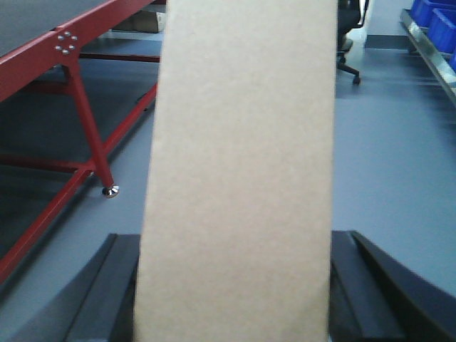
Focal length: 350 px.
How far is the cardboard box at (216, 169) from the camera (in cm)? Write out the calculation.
Physical size ≈ 4.6 cm
Endpoints: (149, 168), (332, 173)
Apparent size = √((332 − 149)² + (173 − 168)²) = 183 px
Distance = focal length × physical size ÷ apparent size = 350 × 4.6 ÷ 183 = 8.8 cm
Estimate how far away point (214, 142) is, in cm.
9.0
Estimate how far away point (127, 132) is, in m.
2.116
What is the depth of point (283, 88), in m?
0.093
